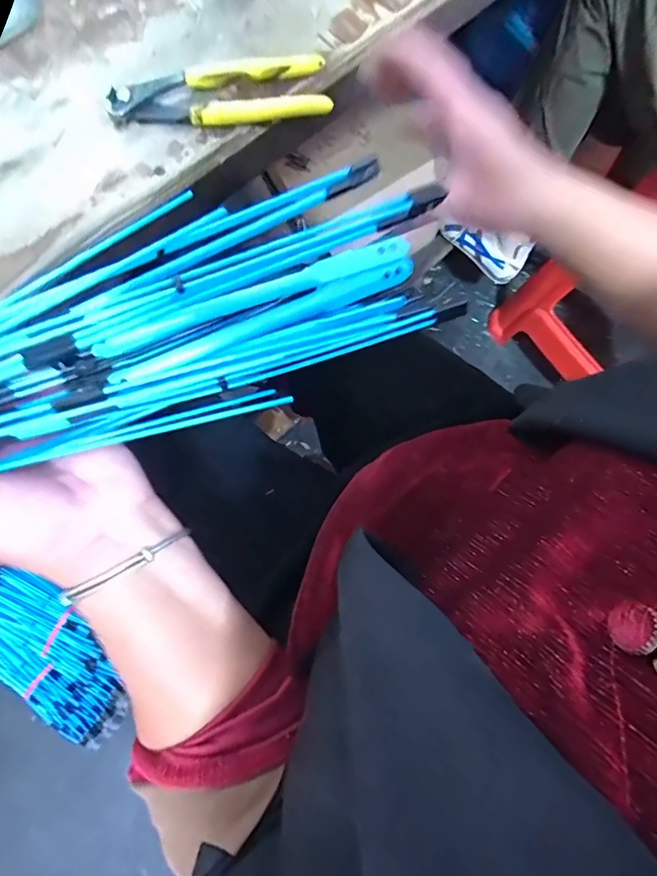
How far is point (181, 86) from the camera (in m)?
0.328
